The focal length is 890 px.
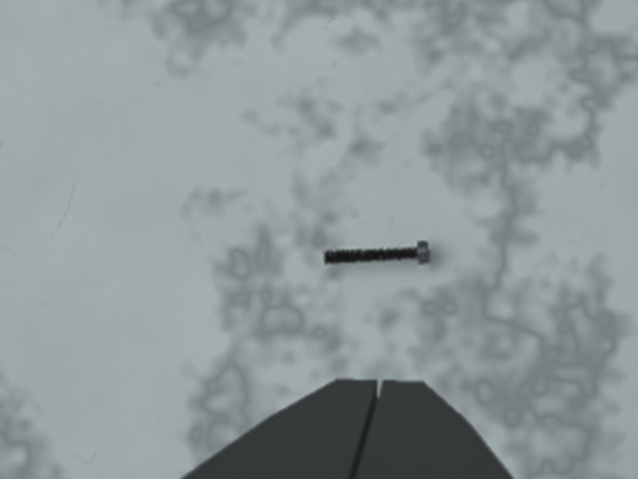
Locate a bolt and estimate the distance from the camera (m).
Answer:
(378,254), 0.235 m

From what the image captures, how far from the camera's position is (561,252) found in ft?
0.761

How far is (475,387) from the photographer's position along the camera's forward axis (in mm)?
227

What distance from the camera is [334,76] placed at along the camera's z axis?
25.5 cm

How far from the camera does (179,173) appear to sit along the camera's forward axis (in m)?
0.254

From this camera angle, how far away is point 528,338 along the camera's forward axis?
228 millimetres

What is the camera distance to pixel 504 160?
241mm

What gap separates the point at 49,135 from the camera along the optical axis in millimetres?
263

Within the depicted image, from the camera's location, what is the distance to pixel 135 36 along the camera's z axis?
267mm
